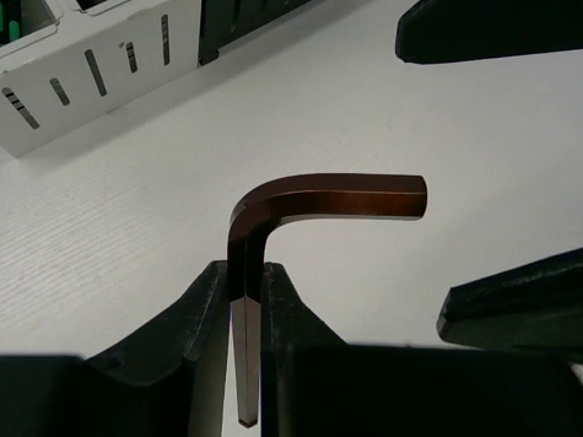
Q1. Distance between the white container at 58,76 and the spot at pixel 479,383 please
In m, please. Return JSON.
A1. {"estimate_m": 0.373}

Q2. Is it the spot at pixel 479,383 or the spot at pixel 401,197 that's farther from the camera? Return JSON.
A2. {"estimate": "spot at pixel 401,197"}

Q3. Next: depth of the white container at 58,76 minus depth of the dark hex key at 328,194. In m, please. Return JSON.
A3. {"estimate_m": 0.226}

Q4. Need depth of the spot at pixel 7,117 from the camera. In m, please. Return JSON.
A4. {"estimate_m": 0.344}

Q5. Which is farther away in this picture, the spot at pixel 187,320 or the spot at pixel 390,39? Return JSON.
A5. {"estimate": "spot at pixel 390,39"}

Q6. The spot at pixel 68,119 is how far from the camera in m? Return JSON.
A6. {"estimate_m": 0.402}

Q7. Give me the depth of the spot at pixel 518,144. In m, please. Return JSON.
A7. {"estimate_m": 0.523}

